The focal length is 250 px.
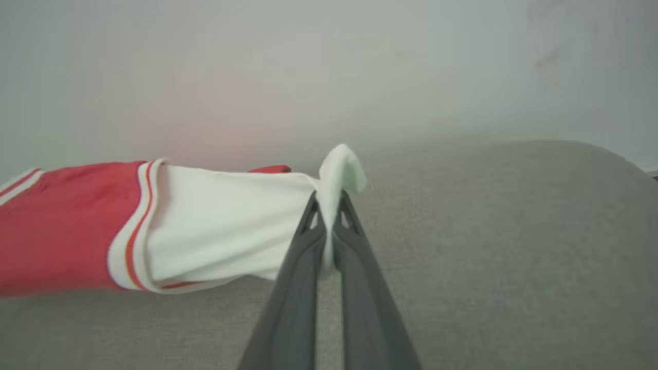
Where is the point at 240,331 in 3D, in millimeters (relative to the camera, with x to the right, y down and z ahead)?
(-70, 119, 195)

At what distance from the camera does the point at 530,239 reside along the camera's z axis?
0.668 feet

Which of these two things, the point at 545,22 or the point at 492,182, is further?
the point at 545,22

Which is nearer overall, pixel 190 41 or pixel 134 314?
pixel 134 314

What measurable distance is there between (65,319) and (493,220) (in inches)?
16.84

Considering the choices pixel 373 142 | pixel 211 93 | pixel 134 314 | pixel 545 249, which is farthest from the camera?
pixel 373 142

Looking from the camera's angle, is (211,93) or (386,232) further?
(211,93)

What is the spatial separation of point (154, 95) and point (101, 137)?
145 mm

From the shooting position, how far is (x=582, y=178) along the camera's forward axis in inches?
9.48

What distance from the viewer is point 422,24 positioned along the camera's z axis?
322 millimetres

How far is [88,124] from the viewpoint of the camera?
1.278ft

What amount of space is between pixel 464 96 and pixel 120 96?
0.530m

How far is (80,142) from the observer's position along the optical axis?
0.411 meters

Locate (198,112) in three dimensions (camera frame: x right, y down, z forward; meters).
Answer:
(-0.205, -0.110, 0.389)

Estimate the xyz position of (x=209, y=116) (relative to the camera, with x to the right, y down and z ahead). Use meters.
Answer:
(-0.189, -0.105, 0.395)

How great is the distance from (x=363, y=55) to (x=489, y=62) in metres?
0.188

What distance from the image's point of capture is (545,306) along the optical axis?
0.169 meters

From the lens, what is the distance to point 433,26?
324 mm

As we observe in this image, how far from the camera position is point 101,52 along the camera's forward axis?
0.317 meters

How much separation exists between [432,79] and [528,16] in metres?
0.140

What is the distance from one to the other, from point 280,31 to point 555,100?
452 millimetres

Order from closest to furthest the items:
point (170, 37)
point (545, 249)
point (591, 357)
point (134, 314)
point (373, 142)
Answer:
point (591, 357), point (545, 249), point (134, 314), point (170, 37), point (373, 142)

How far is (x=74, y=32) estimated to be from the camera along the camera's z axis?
29.7 cm
